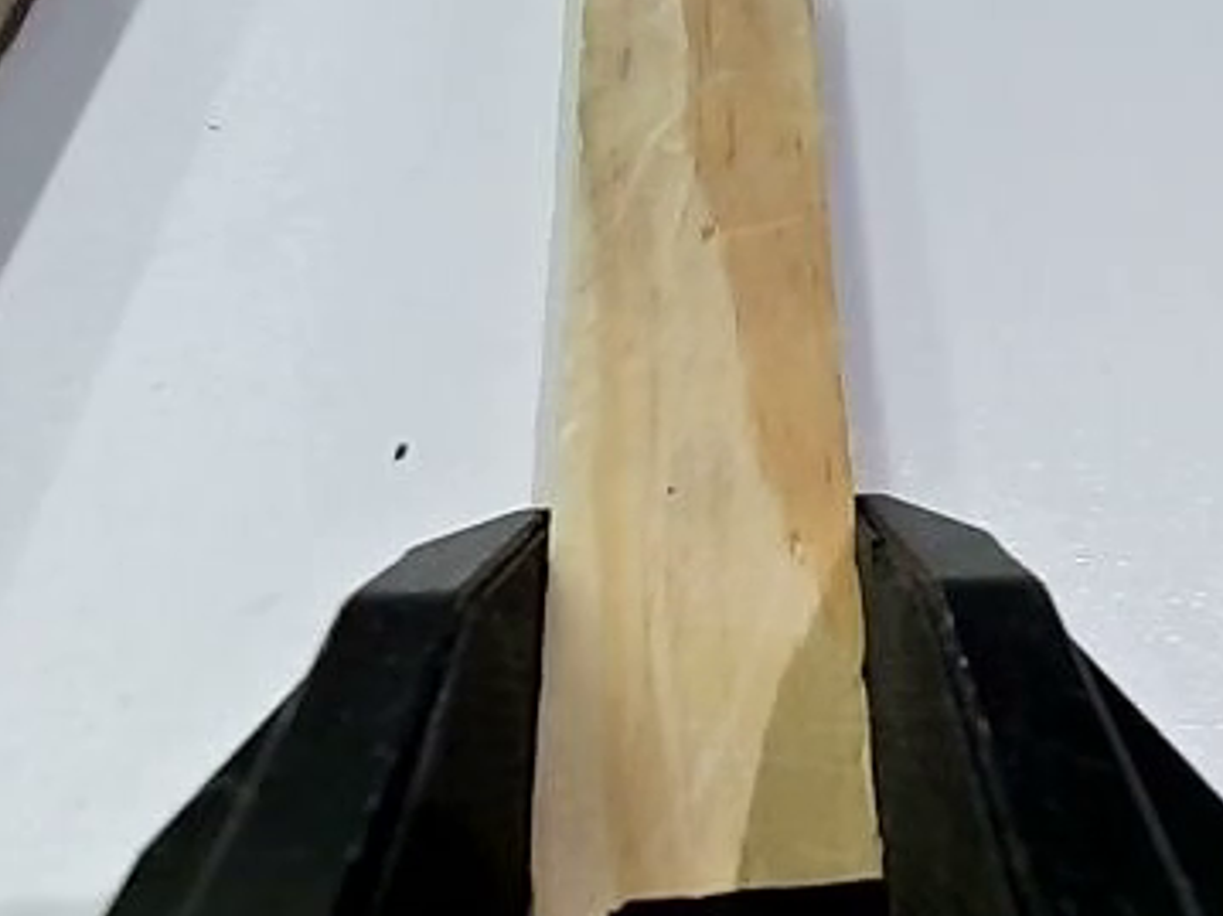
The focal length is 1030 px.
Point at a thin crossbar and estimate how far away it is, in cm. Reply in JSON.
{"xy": [700, 192], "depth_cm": 11.3}
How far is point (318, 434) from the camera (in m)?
0.104
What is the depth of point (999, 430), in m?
0.109
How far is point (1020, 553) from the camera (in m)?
0.102
